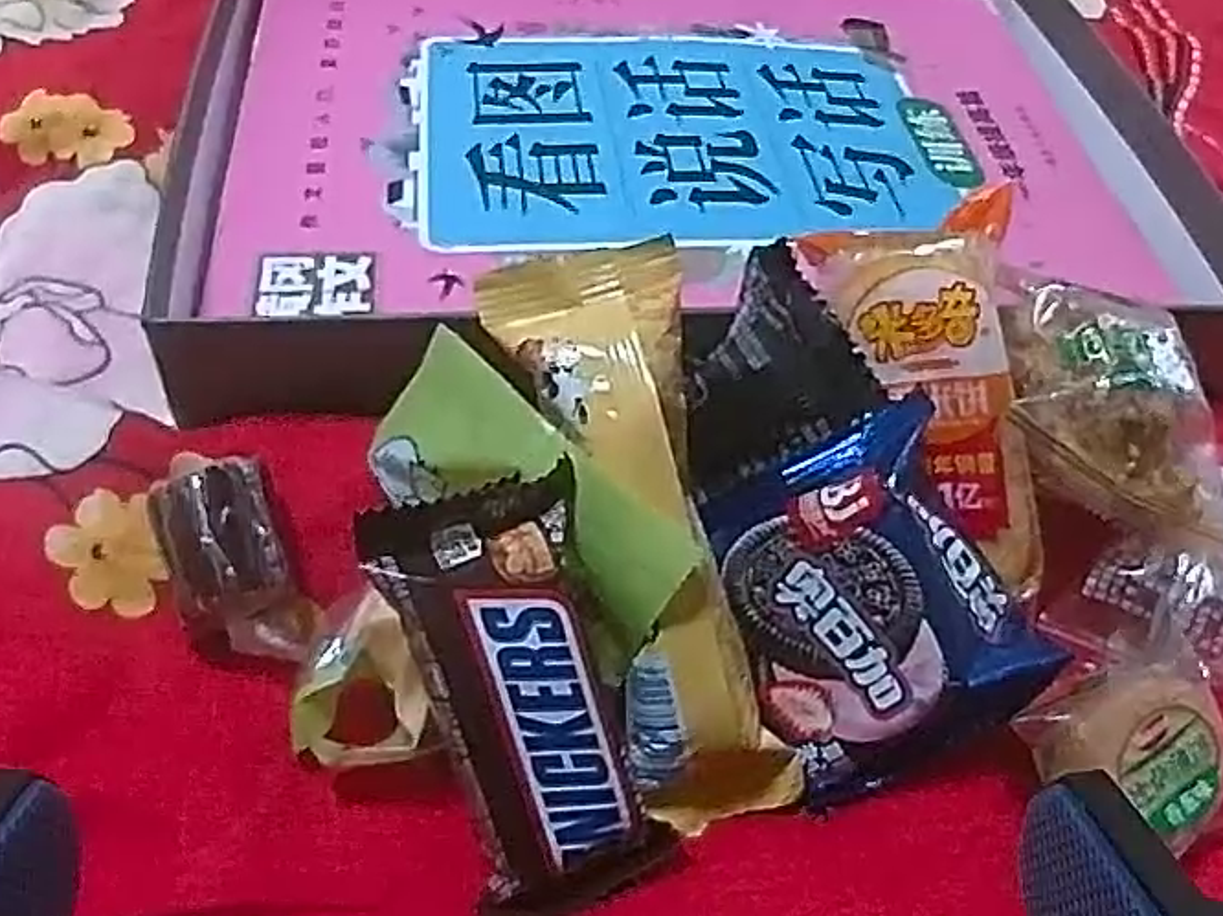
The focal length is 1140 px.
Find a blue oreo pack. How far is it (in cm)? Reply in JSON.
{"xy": [886, 643], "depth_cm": 20.7}
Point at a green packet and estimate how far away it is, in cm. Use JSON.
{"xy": [458, 428], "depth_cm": 22.3}
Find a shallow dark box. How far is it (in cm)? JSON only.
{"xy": [223, 369], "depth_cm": 24.4}
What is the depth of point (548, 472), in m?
0.21
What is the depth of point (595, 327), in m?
0.21
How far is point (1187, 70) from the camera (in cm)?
39.3
